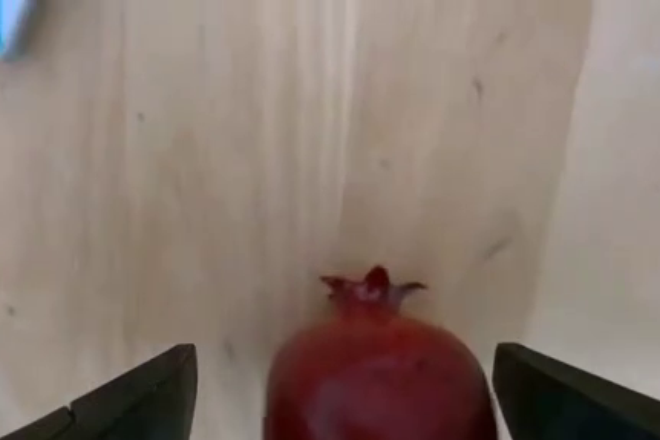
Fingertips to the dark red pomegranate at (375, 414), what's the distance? Looks like 2.6 centimeters.
